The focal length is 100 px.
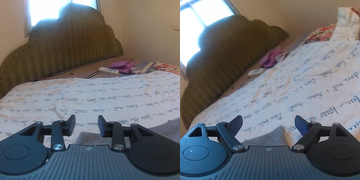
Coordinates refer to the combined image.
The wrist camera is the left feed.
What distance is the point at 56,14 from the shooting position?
2.523ft

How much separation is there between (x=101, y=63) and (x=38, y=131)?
117.0 cm

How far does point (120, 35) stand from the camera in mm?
1810

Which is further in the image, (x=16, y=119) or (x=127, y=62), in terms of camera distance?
(x=127, y=62)

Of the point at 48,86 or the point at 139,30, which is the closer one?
the point at 48,86

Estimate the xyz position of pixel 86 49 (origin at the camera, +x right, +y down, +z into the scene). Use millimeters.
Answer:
(-39, -481, 1154)

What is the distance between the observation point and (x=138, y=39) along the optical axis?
5.527ft

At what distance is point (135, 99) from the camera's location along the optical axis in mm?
378

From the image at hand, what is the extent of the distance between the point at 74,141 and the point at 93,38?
125.0 cm

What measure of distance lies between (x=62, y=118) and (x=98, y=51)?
1.209 meters

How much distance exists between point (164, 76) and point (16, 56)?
106.6cm

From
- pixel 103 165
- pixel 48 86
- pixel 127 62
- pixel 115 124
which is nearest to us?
pixel 103 165

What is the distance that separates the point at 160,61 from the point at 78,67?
1.529m

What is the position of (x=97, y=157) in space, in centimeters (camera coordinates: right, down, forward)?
(0.5, 3.9, 5.1)

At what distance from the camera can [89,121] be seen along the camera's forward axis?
0.292 meters

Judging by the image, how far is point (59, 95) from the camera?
0.431 m

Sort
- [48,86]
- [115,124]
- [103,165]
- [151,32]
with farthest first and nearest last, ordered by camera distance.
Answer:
[151,32] > [48,86] > [115,124] > [103,165]

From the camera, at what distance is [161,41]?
4.572 ft

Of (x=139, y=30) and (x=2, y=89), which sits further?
(x=139, y=30)

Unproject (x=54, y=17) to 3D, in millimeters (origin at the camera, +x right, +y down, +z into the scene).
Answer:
(-334, -704, 768)

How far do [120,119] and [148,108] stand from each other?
0.401 ft

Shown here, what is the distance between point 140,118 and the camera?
0.281 meters

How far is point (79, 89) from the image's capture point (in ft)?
1.555
